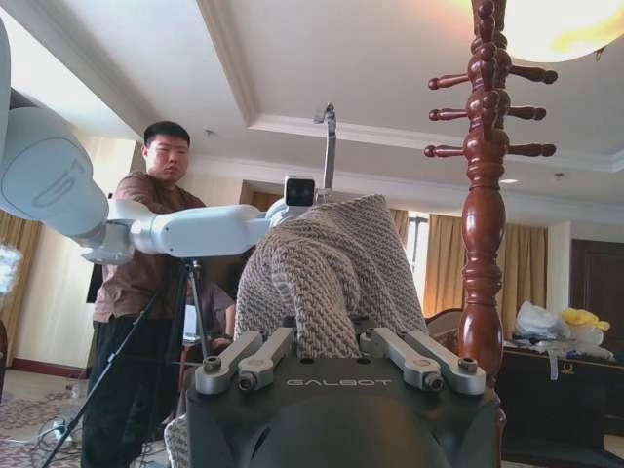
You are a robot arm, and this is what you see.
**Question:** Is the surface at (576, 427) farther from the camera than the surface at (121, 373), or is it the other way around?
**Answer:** The surface at (576, 427).

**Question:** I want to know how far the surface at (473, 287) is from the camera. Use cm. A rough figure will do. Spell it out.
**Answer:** Seventy-four centimetres.

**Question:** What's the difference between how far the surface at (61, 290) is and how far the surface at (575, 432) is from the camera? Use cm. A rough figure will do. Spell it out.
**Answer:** Eighty-six centimetres.

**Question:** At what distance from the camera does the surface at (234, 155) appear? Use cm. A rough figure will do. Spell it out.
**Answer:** Four hundred fifty-seven centimetres.

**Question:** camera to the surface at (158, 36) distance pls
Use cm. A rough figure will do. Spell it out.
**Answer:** Two hundred fifty-two centimetres.

